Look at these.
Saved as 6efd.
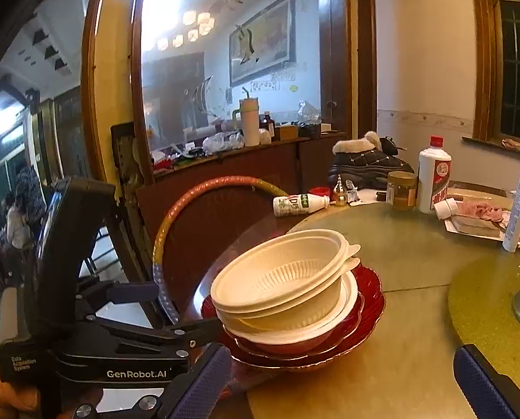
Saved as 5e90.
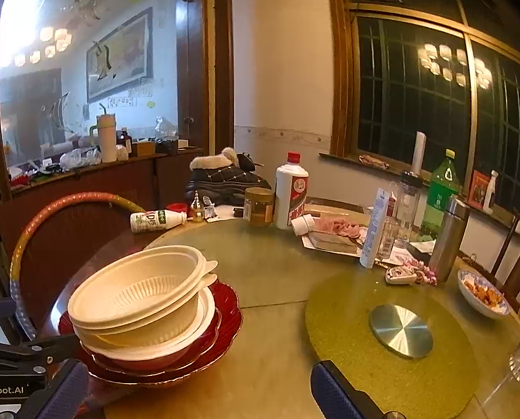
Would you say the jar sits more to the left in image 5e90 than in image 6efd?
yes

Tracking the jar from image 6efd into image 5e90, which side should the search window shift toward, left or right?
left

